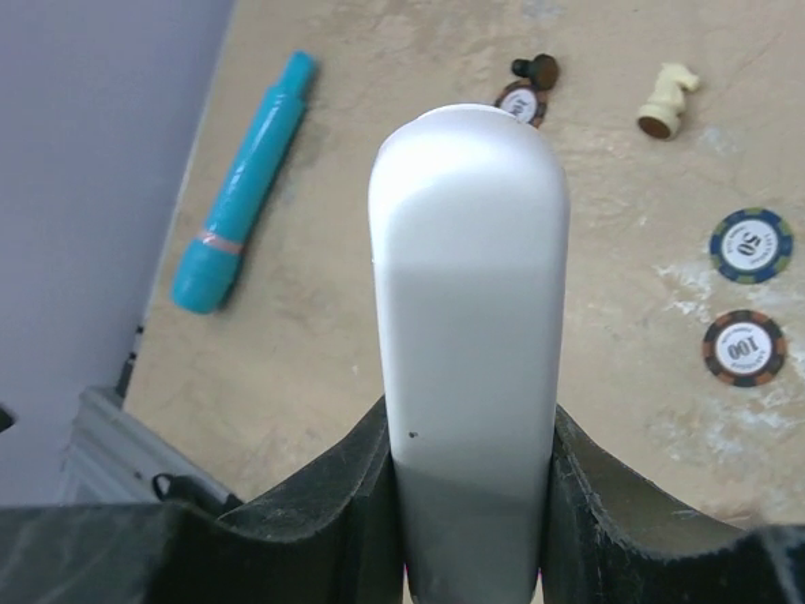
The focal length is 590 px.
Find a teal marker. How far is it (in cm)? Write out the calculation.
Pixel: (210, 265)
Edge pixels: (188, 309), (312, 60)
Apparent size = √((312 − 188)² + (309 − 60)²) = 278 px
Physical size ≈ 23.1 cm
Distance = focal length × physical size ÷ apparent size = 590 × 23.1 ÷ 278 = 49.0 cm
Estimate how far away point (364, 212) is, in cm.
45.2
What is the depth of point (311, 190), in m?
0.485
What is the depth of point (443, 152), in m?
0.073
